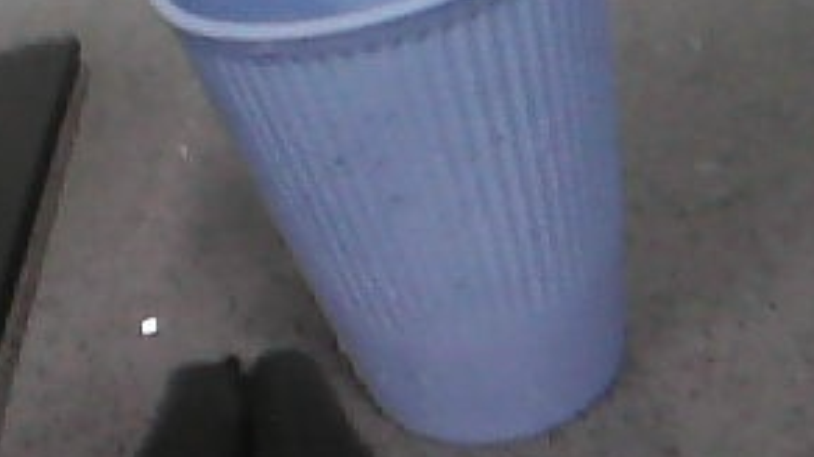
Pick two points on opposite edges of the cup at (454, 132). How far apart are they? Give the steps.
Actual span ≈ 6.6 cm
Endpoints: (238, 147), (613, 121)
Span in pixels = √((613 − 238)² + (147 − 121)²) = 376 px
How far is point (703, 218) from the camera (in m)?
0.316
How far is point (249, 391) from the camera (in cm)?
11.0
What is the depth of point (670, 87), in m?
0.366
